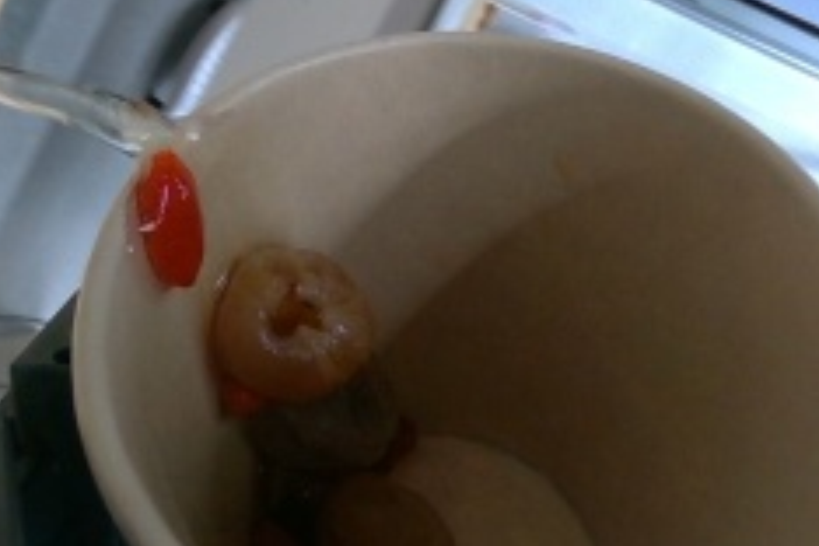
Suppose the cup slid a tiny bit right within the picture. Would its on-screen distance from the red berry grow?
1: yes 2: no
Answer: 1: yes
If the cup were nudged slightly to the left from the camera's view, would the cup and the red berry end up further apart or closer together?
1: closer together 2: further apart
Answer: 1: closer together
